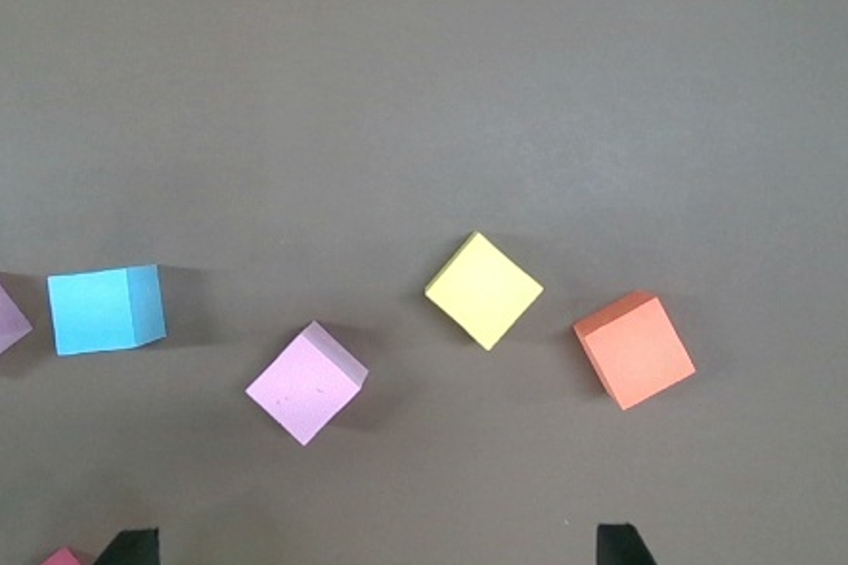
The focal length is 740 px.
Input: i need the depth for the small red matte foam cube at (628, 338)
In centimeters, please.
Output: 53.3 cm
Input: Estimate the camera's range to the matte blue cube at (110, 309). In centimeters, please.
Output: 53.5 cm
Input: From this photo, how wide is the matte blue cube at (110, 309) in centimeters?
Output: 7.9 cm
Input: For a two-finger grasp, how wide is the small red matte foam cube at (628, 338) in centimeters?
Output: 6.2 cm
